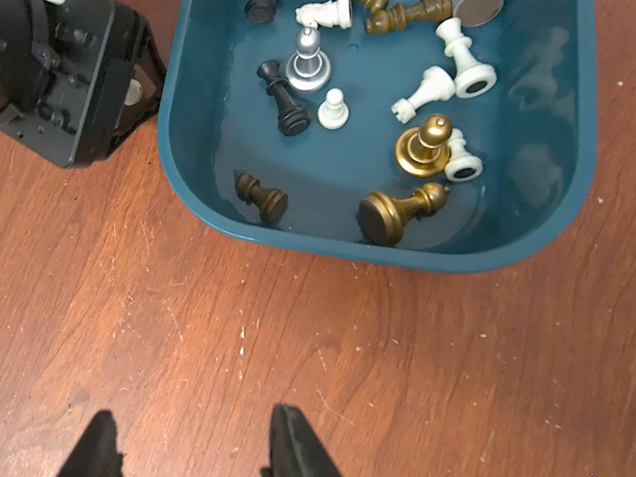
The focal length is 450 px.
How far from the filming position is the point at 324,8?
0.255m

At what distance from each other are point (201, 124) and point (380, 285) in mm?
119

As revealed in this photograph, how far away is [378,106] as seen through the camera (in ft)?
0.833

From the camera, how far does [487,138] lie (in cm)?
25.0

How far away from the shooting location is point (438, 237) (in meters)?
0.242

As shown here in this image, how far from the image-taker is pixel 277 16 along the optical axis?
265 mm

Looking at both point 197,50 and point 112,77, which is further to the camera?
point 197,50

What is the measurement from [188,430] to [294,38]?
8.25 inches

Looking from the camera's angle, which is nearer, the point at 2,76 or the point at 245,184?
the point at 2,76

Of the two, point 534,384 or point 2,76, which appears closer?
point 2,76

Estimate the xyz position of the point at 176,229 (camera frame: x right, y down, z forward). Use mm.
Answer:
(-80, -4, 242)

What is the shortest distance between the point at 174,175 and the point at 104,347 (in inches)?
4.21

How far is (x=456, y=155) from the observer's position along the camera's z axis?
23.9 centimetres

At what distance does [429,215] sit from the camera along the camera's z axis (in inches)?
9.49

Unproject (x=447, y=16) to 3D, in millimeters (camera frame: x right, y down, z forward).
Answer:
(67, -113, 255)

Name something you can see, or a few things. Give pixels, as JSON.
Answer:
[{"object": "storage box", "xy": [412, 256]}]

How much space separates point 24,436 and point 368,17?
28.8 cm

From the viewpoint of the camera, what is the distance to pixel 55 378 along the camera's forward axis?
226 mm
